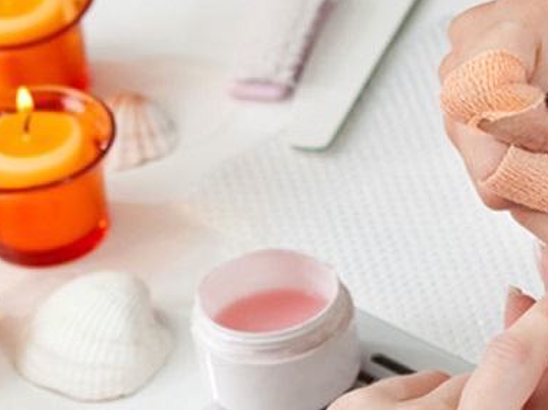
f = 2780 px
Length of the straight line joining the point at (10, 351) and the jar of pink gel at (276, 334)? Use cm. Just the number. 11.7
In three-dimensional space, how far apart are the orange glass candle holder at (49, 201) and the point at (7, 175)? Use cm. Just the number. 1.8
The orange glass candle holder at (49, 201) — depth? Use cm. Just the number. 104.2
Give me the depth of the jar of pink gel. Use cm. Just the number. 97.2
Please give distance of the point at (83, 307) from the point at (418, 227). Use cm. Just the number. 13.9
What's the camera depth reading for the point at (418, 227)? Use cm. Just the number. 107.7
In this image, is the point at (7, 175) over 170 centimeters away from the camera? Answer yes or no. No.
